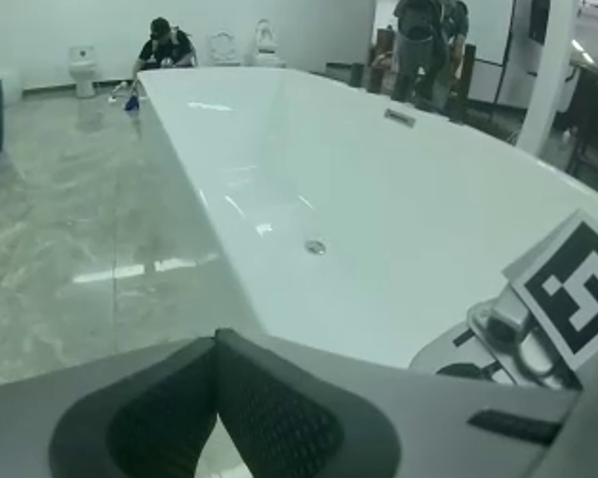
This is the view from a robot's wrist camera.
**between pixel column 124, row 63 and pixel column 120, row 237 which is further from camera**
pixel column 124, row 63

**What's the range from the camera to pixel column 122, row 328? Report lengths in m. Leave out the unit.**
0.70

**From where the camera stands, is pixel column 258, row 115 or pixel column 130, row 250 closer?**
pixel column 130, row 250

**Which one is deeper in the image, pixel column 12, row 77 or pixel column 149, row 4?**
pixel column 149, row 4

